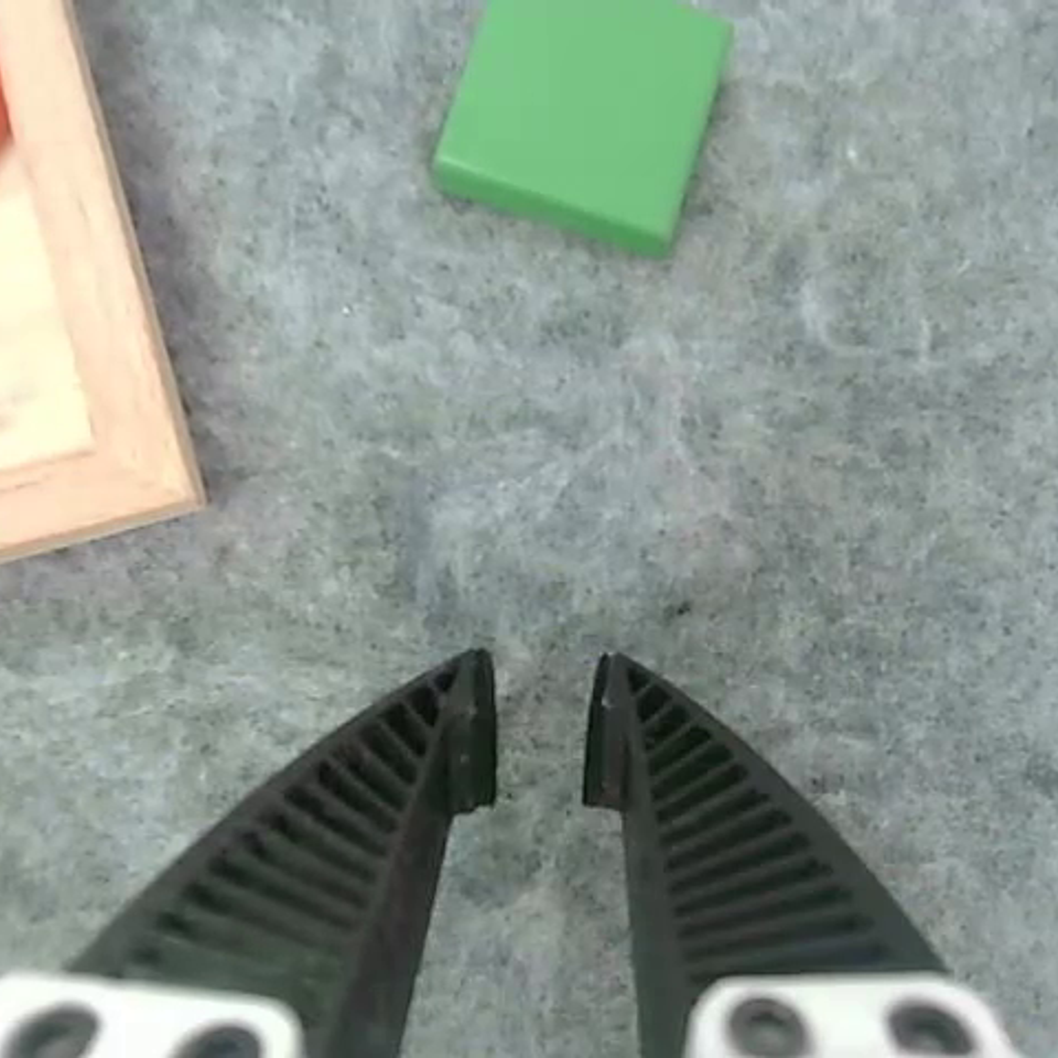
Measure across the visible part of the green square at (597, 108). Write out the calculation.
Real span ≈ 3.5 cm
Opposite edges: (466, 68), (700, 140)
Span in pixels = √((700 - 466)² + (140 - 68)²) = 245 px
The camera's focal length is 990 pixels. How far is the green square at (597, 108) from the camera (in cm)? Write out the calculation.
Depth = focal length × real span / span in pixels = 990 × 3.5 / 245 = 14.1 cm
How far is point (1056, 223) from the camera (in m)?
0.17
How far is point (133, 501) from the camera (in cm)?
13.0
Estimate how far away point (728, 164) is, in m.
0.16
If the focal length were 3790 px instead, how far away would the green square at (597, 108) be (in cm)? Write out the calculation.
Depth = focal length × real span / span in pixels = 3790 × 3.5 / 245 = 54.1 cm
